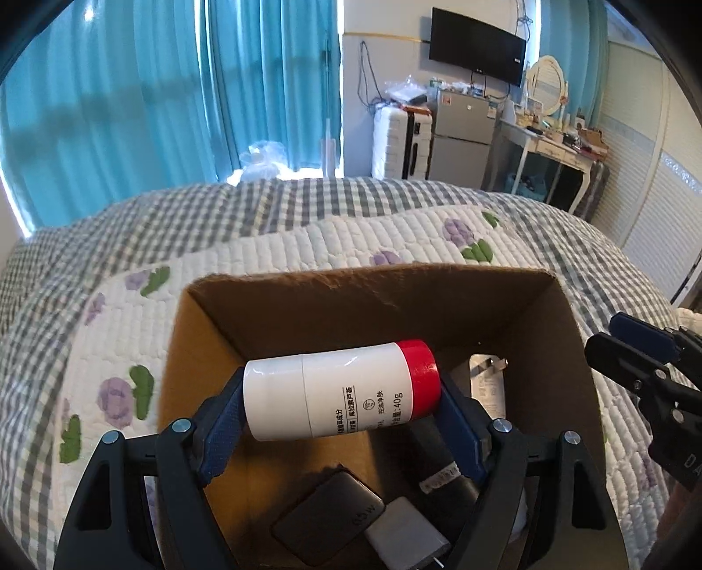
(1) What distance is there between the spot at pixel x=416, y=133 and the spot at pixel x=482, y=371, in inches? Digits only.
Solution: 59.1
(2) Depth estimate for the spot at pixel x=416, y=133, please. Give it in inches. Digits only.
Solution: 49.3
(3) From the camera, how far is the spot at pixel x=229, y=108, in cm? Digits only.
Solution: 143.9
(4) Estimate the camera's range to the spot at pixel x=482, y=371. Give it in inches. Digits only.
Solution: 6.2
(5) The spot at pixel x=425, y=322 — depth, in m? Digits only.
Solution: 0.171
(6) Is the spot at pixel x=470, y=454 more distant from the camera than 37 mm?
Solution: yes
